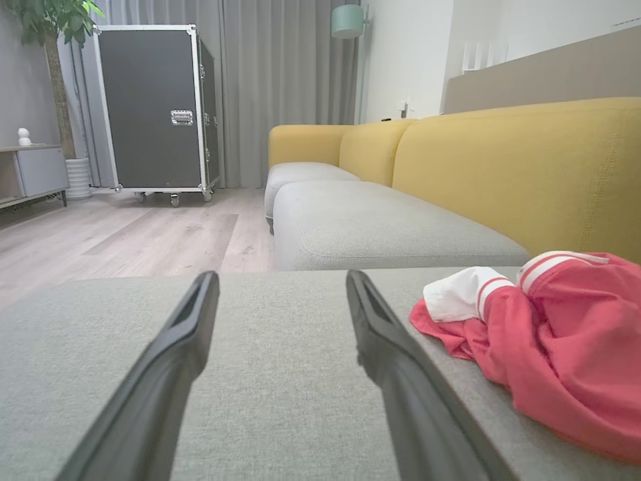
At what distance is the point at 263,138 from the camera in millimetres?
3631

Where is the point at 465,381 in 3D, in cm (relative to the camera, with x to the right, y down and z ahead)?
(11.8, 11.5, 27.5)

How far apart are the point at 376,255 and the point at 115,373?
1.815 feet

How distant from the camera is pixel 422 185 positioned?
1466mm

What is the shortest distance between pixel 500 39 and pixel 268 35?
2.370 meters

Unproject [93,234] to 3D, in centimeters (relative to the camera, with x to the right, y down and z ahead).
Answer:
(-139.3, -4.3, 184.0)

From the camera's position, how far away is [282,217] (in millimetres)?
1191

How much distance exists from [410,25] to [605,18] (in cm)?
129.5

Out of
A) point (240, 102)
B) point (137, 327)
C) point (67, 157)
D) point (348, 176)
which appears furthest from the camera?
point (240, 102)

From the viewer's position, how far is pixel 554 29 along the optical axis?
1.532 meters

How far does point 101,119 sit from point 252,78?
1650mm

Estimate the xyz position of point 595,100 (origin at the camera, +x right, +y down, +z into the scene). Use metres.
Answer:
(0.635, -0.325, 0.817)

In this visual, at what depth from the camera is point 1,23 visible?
85.07 inches

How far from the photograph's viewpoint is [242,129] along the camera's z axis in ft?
11.693

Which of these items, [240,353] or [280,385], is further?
[240,353]

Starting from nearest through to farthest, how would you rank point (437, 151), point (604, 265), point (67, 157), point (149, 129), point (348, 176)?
1. point (604, 265)
2. point (437, 151)
3. point (348, 176)
4. point (149, 129)
5. point (67, 157)

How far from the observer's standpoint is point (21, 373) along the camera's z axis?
9.45 inches

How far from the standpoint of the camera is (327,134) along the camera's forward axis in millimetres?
2884

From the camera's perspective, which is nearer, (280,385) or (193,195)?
(280,385)

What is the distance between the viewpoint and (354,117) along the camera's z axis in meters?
3.756

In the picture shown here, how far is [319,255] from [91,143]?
364.7 cm

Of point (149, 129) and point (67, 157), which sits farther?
point (67, 157)

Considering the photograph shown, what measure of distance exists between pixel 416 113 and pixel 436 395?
239.7cm
